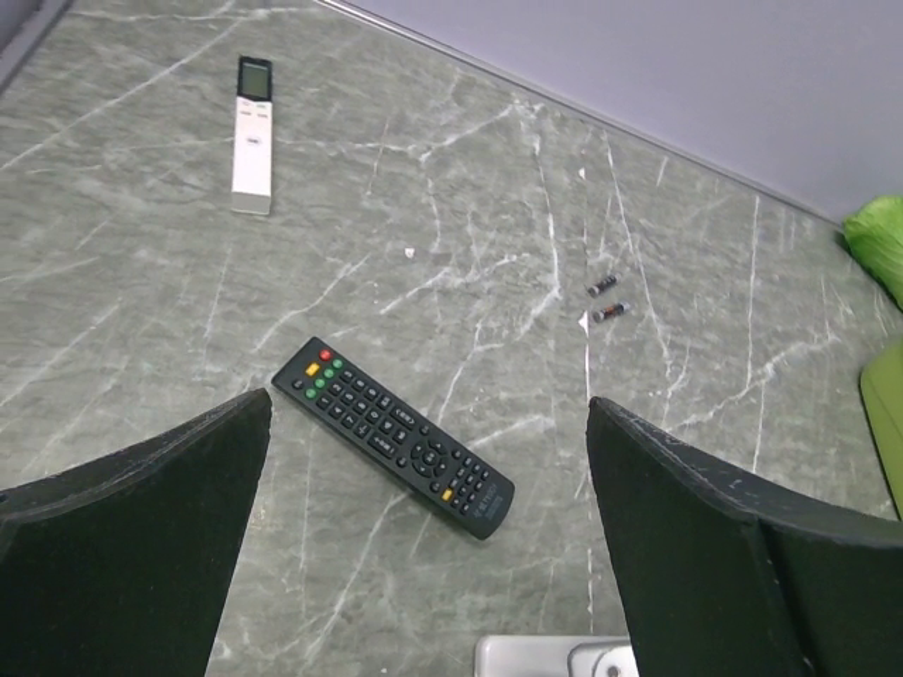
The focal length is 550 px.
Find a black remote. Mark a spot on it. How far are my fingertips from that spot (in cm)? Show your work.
Where the fingertips would meet: pixel (427, 407), depth ≈ 14.9 cm
Black remote: pixel (333, 388), depth ≈ 38.7 cm
Ahead = object depth - fingertip depth = 38.7 - 14.9 = 23.8 cm
Right of the fingertips ≈ -7.5 cm
Down from the fingertips ≈ 1.5 cm
Distance = sqrt(ahead^2 + right^2 + down^2) = sqrt(23.8^2 + (-7.5)^2 + 1.5^2) = 25.0 cm
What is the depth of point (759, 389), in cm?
57.1
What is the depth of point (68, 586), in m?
0.071
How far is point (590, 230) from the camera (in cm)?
58.2
